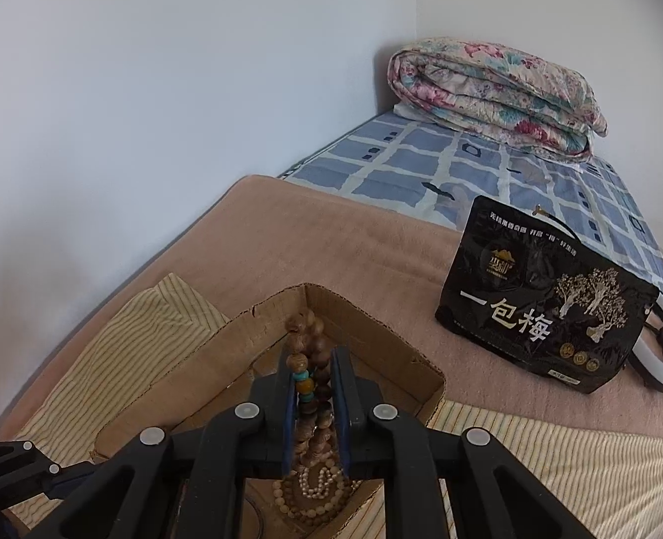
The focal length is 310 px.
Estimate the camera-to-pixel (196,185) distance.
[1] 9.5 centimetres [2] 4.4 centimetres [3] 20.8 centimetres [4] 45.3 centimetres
4
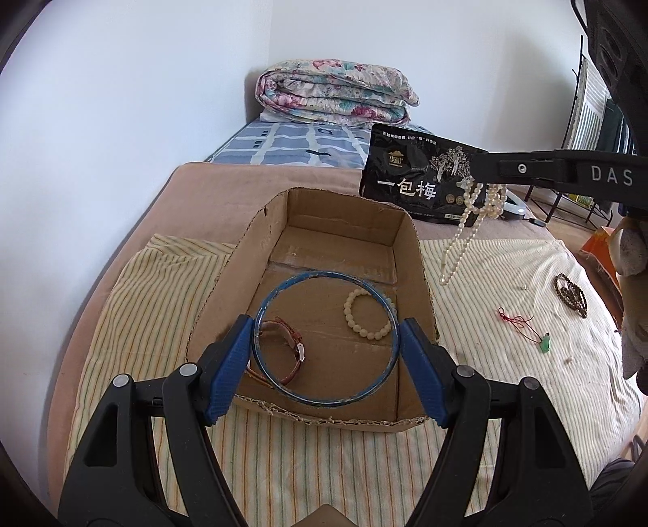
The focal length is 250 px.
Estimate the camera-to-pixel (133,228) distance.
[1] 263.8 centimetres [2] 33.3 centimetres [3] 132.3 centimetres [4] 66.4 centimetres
2
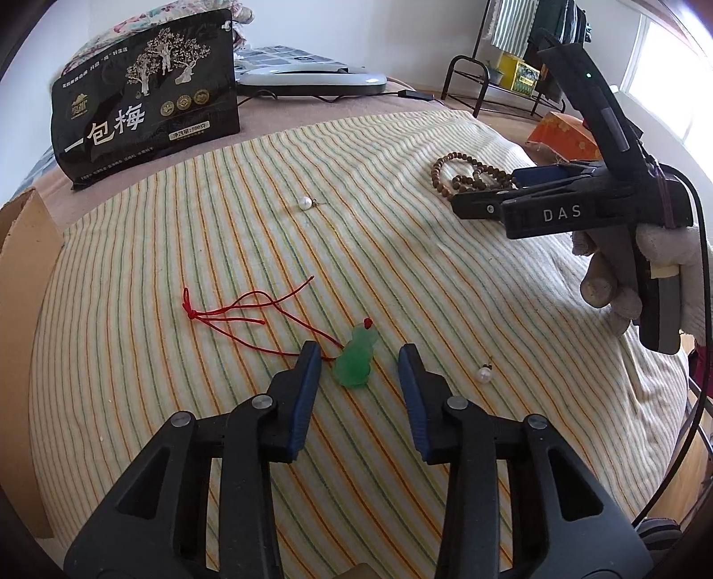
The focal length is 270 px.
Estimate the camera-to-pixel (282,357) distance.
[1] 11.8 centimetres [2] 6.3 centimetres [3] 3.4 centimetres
1
